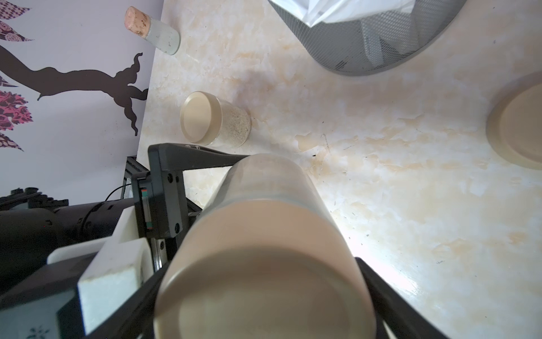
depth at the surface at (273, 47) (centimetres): 37.1
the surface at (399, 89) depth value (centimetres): 26.6
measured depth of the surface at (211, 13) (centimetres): 46.0
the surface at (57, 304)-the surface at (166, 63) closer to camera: surface at (57, 304)
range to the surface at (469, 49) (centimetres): 23.0
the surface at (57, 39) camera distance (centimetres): 46.5
